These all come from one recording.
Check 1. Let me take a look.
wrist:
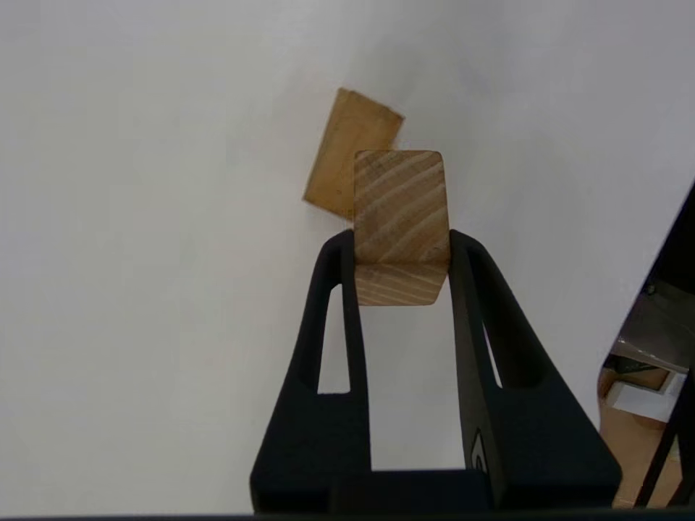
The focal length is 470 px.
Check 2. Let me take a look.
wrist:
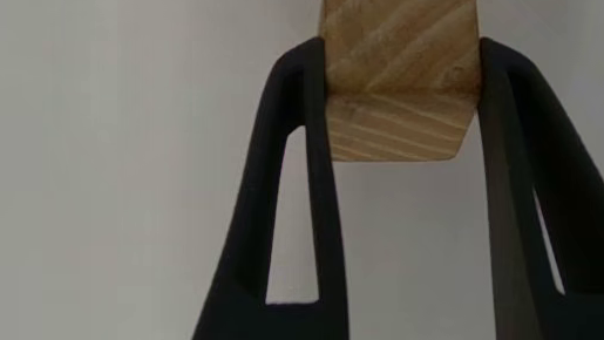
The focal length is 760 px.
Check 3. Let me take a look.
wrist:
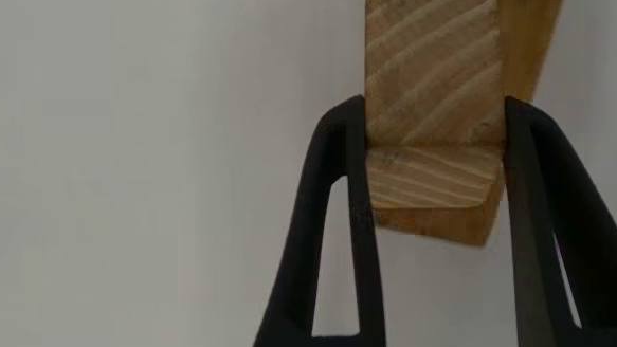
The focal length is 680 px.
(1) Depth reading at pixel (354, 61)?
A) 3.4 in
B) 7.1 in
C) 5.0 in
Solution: B
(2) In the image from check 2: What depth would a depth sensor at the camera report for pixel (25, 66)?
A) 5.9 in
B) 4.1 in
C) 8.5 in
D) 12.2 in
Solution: C
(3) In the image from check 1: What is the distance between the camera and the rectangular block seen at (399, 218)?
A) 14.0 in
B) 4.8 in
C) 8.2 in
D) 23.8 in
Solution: B
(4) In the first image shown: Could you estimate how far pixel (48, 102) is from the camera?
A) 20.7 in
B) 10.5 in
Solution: B
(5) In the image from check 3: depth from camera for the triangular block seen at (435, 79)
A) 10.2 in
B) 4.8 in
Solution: B
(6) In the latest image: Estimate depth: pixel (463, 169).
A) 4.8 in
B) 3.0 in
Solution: A
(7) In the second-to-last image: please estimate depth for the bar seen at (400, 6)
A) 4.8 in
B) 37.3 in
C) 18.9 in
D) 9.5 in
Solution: A
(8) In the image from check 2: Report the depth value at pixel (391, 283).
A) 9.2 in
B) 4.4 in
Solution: A
